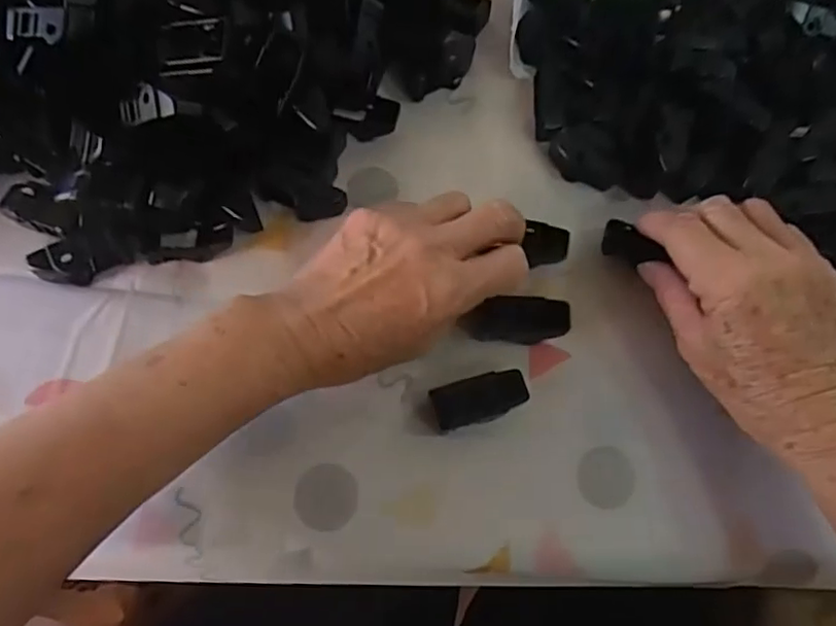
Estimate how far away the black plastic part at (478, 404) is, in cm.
33.4
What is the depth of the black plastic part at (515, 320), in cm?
35.2
